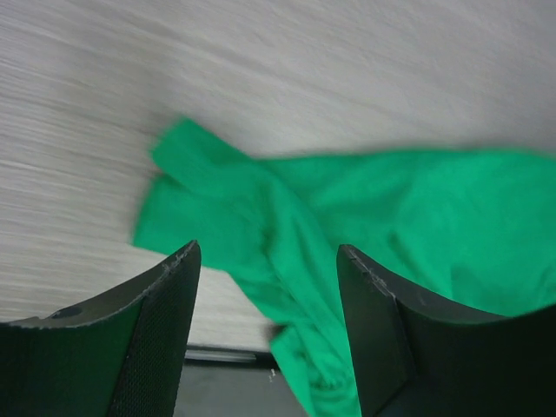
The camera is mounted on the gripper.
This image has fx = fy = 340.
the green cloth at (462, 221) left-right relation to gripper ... right
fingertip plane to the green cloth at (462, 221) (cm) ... 12.4
